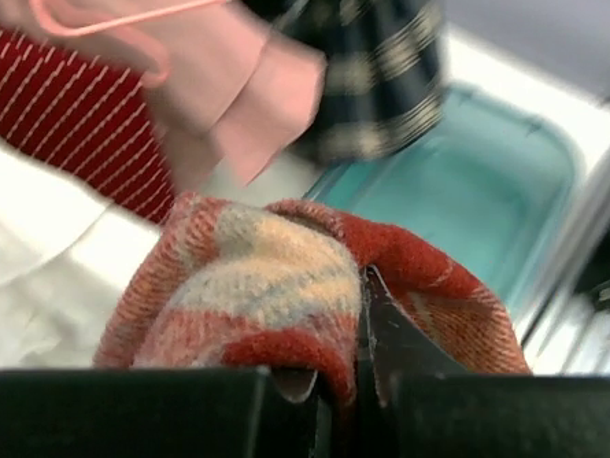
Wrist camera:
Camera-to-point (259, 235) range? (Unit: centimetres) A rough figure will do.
11 cm
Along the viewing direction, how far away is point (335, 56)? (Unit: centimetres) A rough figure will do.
62 cm
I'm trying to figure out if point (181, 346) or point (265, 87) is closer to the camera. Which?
point (181, 346)
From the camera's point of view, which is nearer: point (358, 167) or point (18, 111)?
point (18, 111)
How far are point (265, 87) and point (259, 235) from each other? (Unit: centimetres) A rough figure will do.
35 cm
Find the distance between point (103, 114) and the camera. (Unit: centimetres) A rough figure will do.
41 cm
